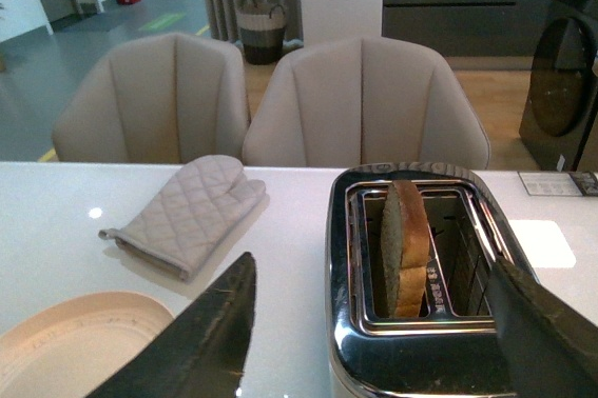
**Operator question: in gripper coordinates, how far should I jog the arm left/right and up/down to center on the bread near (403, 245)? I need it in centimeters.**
Move 3.7 cm to the right and 11.6 cm down.

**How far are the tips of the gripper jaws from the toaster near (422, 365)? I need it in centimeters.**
Approximately 17.7 cm.

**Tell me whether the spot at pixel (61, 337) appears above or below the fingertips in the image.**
In the image, the spot at pixel (61, 337) is below the fingertips.

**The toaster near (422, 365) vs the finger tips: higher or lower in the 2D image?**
The toaster near (422, 365) is lower in the 2D image.

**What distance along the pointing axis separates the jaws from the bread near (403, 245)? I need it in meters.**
Estimated 0.150 m.

